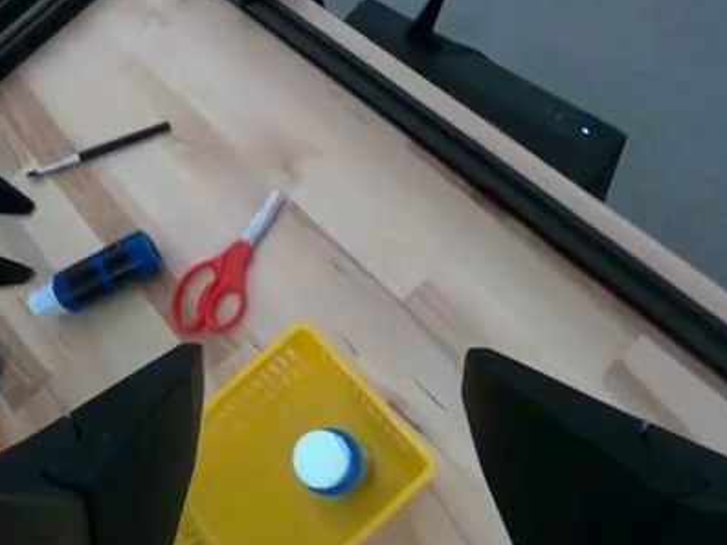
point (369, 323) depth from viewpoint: 41.1 centimetres
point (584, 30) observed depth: 148.5 centimetres
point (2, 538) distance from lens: 4.1 centimetres
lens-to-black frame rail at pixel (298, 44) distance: 49.0 centimetres
